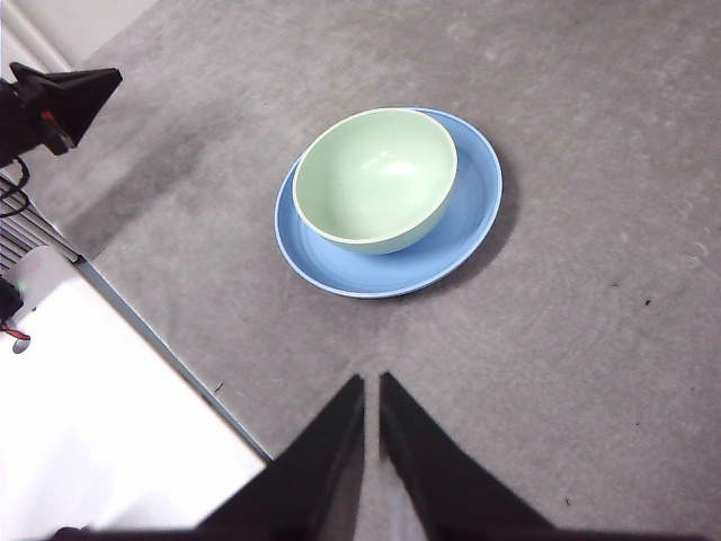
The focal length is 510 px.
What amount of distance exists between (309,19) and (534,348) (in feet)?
1.609

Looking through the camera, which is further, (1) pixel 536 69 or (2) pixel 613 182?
(1) pixel 536 69

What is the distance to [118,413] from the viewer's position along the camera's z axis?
41.9cm

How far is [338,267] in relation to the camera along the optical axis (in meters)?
0.431

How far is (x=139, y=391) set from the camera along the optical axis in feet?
1.394

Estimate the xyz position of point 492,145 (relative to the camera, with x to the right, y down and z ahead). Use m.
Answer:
(0.112, -0.112, 0.462)

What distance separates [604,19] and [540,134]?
159 millimetres

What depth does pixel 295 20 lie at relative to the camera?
636 mm

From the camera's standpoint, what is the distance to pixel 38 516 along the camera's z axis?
39.1 centimetres

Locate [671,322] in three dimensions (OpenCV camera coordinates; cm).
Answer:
(20.6, 3.7, 34.8)

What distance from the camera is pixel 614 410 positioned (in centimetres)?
33.1

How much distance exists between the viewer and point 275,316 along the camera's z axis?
431 millimetres

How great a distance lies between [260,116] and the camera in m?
0.562

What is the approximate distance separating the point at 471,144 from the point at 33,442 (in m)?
0.449

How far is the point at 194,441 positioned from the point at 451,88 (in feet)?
1.311

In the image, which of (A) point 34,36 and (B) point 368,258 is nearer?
(B) point 368,258

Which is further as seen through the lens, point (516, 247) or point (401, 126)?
point (401, 126)
